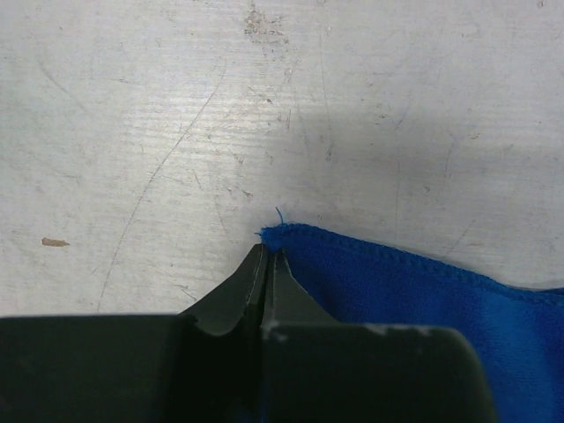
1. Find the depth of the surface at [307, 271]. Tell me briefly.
Looks like 153 millimeters.
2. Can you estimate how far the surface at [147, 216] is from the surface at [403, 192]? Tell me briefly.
The distance is about 112 millimeters.
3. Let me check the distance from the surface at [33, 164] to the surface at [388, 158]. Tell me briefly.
Somewhere around 153 millimeters.
